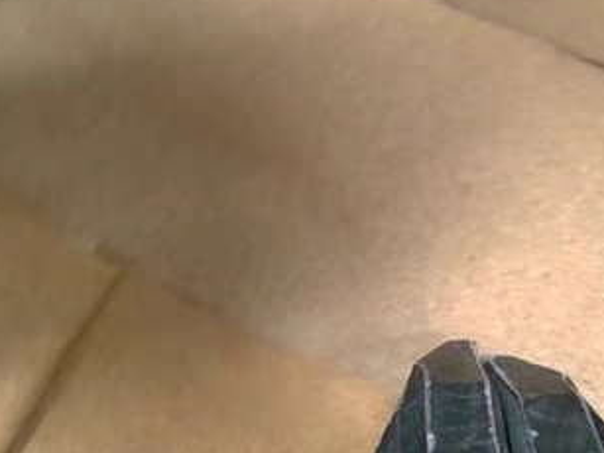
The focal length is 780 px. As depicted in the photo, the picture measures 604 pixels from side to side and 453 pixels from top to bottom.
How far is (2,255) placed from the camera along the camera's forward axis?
107 millimetres

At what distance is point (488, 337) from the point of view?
0.356ft

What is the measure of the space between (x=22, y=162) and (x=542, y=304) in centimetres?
7.7

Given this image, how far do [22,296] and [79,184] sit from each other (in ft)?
0.06

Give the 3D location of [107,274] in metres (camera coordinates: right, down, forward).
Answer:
(-0.025, 0.007, 0.108)

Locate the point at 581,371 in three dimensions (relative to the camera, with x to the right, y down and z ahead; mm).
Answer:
(40, 21, 107)

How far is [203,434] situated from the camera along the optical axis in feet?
0.32

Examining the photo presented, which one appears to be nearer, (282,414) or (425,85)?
(282,414)

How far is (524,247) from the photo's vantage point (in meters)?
0.12

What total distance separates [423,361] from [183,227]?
46mm

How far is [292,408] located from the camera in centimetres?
10.1

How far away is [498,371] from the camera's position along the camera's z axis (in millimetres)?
82

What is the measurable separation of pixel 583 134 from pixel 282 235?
5.6 centimetres

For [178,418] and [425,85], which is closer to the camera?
[178,418]

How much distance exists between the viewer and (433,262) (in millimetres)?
119

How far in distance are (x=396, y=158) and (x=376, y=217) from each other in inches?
0.45

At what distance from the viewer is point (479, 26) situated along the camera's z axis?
0.446 feet

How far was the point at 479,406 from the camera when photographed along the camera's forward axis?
7.4 cm

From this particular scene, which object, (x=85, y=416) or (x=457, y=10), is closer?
(x=85, y=416)

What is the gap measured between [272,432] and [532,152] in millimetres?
65

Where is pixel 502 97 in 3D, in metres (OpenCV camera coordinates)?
(0.035, -0.022, 0.133)
